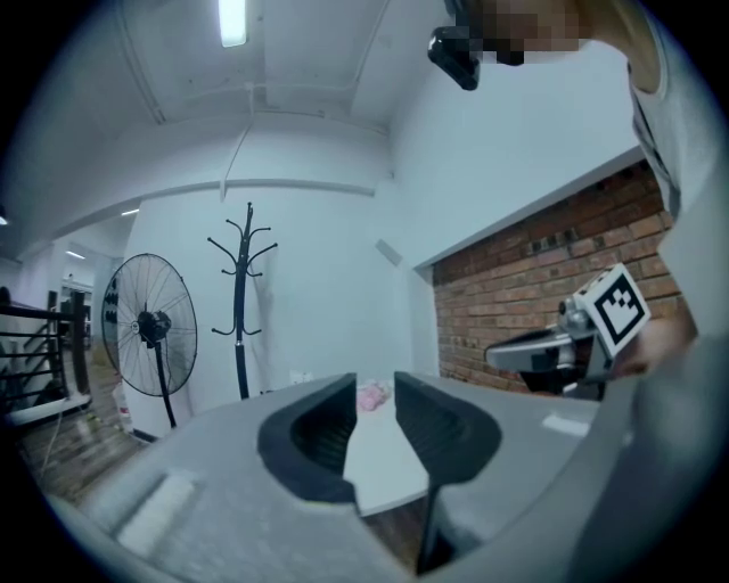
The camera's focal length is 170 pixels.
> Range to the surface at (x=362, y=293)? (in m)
Approximately 1.172 metres.
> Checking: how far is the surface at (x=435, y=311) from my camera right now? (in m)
Around 1.121 metres.
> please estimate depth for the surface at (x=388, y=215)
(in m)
That's 1.163 metres.
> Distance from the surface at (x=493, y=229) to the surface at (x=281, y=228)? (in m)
Roughly 1.229 metres in a straight line.
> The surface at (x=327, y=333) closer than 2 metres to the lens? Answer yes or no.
yes
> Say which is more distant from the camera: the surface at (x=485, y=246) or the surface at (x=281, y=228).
Probably the surface at (x=281, y=228).
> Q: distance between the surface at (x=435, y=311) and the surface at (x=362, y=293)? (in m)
Approximately 0.511 metres.
